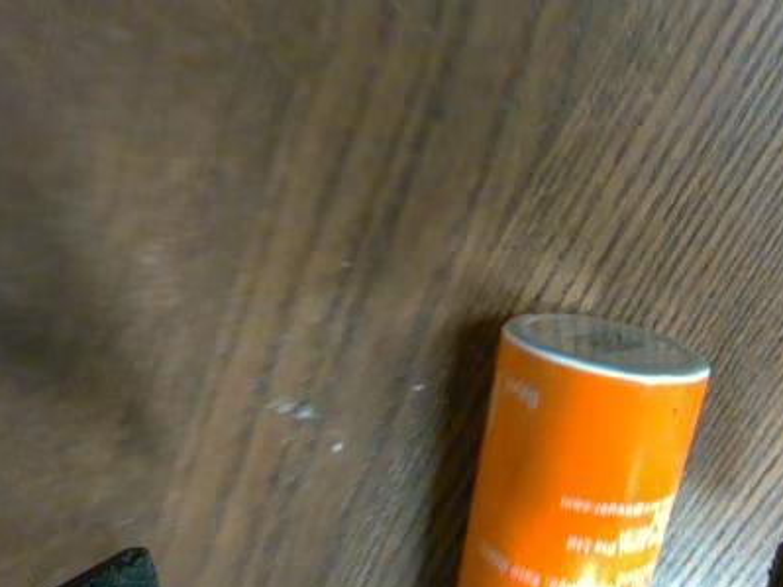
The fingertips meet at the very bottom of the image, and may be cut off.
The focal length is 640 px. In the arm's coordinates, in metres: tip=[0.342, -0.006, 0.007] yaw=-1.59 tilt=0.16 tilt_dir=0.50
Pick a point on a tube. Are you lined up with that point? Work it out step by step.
Tube: at (583, 519)
Spot straight below the gripper: (463, 580)
Gap right in the picture: about 0.016 m
Gap up in the picture: about 0.018 m
Picture right, in the arm's axes = (cos(yaw), sin(yaw)) = (cos(-1.59), sin(-1.59)) = (-0.019, -1.000)
Picture up, in the arm's axes = (-sin(yaw), cos(yaw)) = (1.000, -0.019)
Move = gap right * picture right + gap up * picture up = 0.016 * (-0.019, -1.000) + 0.018 * (1.000, -0.019) = (0.018, -0.016) m
New position = tip + move = (0.342, -0.006) + (0.018, -0.016) = (0.360, -0.022) m
Distance to move = sqrt(0.018^2 + (-0.016)^2) = 0.024 m
Lined up (within 0.02 m)? 0.024 >= 0.02, so no
